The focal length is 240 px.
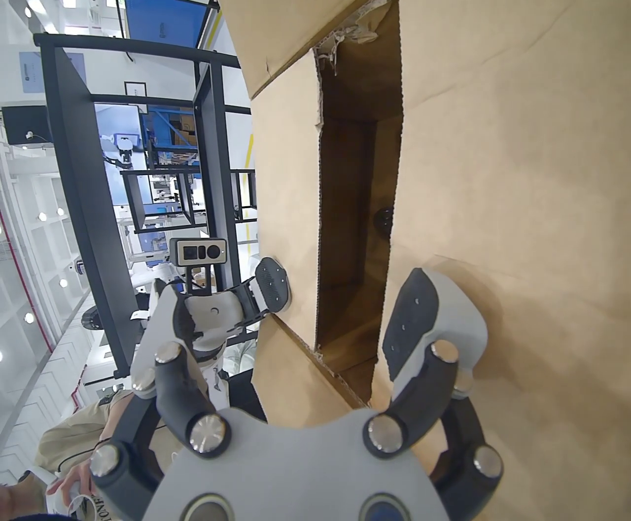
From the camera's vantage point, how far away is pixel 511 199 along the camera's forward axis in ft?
0.238

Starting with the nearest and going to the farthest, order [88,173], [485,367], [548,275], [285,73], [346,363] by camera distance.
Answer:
[548,275] < [485,367] < [285,73] < [346,363] < [88,173]

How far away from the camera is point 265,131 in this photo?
0.215 m

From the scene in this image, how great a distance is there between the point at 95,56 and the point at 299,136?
393.6 centimetres

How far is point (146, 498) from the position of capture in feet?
0.182

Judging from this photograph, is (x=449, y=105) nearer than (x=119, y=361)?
Yes

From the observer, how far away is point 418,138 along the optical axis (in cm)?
9.5

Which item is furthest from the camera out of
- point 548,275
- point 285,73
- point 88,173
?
point 88,173

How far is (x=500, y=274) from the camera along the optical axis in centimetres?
8.0

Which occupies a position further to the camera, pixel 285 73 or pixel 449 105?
pixel 285 73

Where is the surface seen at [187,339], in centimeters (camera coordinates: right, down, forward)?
(-4.6, 2.9, 9.1)

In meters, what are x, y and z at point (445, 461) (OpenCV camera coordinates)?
(0.042, 0.060, 0.070)

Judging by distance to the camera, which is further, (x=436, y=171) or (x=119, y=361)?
(x=119, y=361)

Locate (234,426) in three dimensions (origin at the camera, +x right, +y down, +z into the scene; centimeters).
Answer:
(-1.9, 4.1, 6.0)

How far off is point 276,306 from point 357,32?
22.1cm

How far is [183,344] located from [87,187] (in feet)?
2.296

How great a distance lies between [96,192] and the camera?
1.960ft

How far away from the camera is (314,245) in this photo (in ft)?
0.625

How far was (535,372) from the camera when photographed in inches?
3.01

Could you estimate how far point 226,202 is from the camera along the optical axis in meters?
0.620

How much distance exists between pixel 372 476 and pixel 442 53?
0.439ft

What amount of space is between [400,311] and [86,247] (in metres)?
0.679
